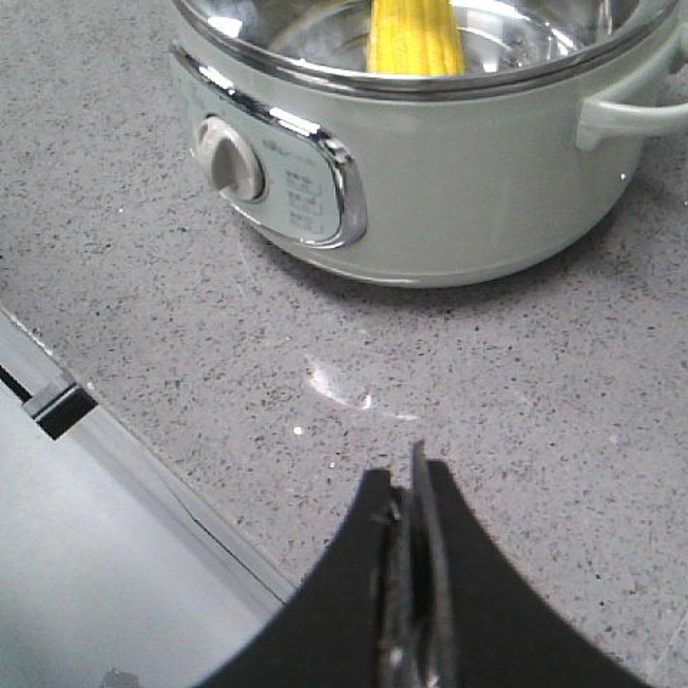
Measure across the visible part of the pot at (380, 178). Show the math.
Real span: about 20.9 cm
Opposite edges: (191, 143), (641, 143)
Span in pixels = 641 - 191 = 450 px
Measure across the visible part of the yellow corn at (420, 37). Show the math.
Real span: about 4.5 cm
Opposite edges: (370, 37), (459, 37)
Span in pixels = 459 - 370 = 89 px
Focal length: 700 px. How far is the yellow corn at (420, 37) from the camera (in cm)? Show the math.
Depth = focal length * real span / span in pixels = 700 * 4.5 / 89 = 35.4 cm
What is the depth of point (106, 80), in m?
0.488
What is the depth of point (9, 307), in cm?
37.9
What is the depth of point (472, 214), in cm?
30.7
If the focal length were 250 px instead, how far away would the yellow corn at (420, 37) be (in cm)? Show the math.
Depth = focal length * real span / span in pixels = 250 * 4.5 / 89 = 12.6 cm
